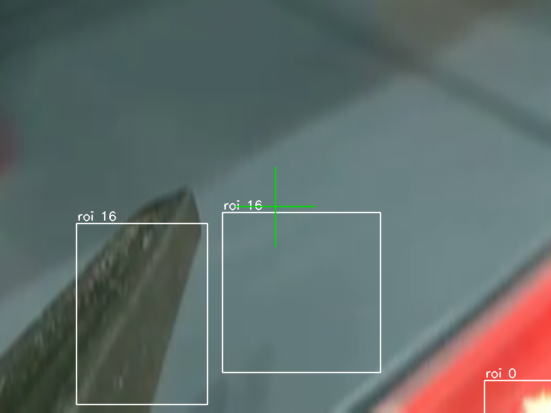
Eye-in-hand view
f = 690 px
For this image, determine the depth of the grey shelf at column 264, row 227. 259 mm
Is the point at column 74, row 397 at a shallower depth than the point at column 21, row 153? yes
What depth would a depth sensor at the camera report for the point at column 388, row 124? 291 mm
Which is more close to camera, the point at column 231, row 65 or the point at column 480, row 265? the point at column 480, row 265
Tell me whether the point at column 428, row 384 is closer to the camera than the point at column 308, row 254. yes
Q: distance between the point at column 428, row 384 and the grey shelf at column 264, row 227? 86 mm
